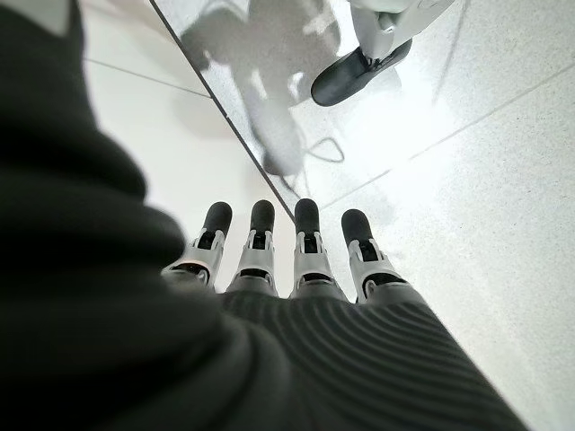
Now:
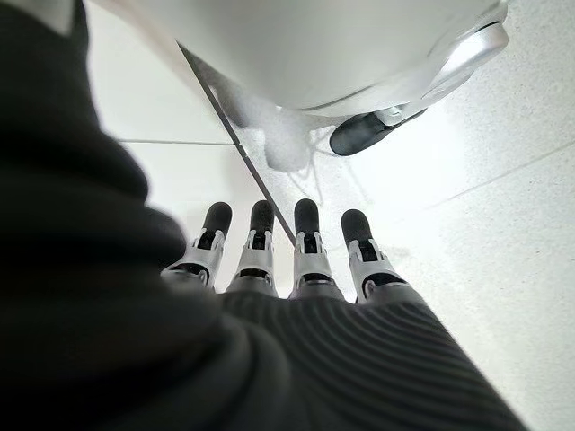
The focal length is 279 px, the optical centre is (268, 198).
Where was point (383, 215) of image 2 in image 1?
[370, 167]
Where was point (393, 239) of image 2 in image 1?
[382, 191]
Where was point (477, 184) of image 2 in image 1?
[464, 125]
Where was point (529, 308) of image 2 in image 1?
[523, 251]
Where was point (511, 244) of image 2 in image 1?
[501, 185]
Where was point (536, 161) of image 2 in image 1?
[523, 95]
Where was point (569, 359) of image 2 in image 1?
[567, 301]
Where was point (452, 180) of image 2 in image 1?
[439, 124]
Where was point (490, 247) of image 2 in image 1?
[480, 190]
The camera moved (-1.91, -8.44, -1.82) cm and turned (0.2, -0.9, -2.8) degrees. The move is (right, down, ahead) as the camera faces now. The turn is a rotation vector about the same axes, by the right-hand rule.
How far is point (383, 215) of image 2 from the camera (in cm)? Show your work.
Match in image 1: (370, 167)
Lens distortion: small
Without the rotation = (370, 167) rotated by (-0.2, 0.9, 2.8) degrees = (376, 173)
Parallax in y = 173 - 215 = -42 px
Pixels from centre = 173 - 198 = -25 px
Depth = (focal length * move down - pixels from centre * move ahead) / parallax = (279 * (-8.44) - (-25) * (-1.82)) / (-42) = (-2354.76 - 45.5) / (-42) = -2400.26 / (-42) = 57.1 cm
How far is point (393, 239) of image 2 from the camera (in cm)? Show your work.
Match in image 1: (382, 191)
Lens distortion: small
Without the rotation = (382, 191) rotated by (-0.2, 0.9, 2.8) degrees = (387, 198)
Parallax in y = 198 - 239 = -41 px
Pixels from centre = 198 - 198 = 0 px
Depth = (focal length * move down - pixels from centre * move ahead) / parallax = (279 * (-8.44) - 0 * (-1.82)) / (-41) = (-2354.76 - 0) / (-41) = -2354.76 / (-41) = 57.4 cm
